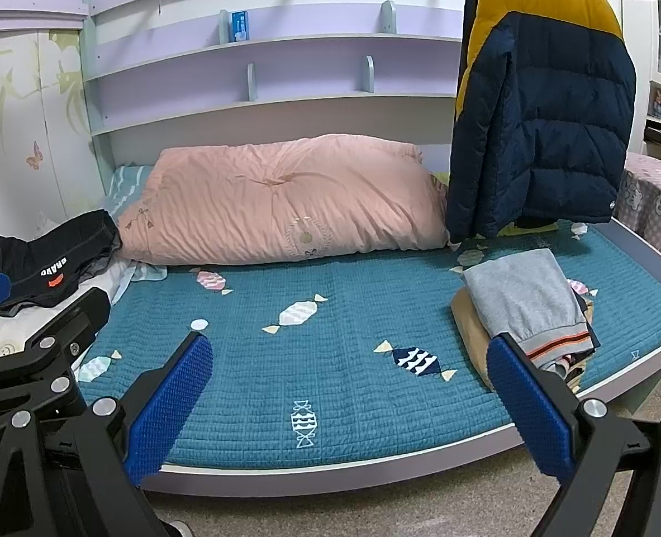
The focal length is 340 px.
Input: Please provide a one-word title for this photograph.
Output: Bedroom
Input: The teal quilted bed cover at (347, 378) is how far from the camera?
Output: 632 mm
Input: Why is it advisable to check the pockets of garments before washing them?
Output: Items left in pockets, such as tissues or coins, may be ruined or may damage the laundry and the washing machine.
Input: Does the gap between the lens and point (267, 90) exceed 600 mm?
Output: yes
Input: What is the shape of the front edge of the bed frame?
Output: Gently curved
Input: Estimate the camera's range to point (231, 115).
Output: 1259 mm
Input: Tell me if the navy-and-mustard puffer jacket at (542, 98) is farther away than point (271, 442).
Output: yes
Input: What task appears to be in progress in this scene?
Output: The robot appears to be folding or tidying clothes on a bed.
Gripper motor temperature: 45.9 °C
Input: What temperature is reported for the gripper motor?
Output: The reported gripper motor temperature is 45.9 °C.
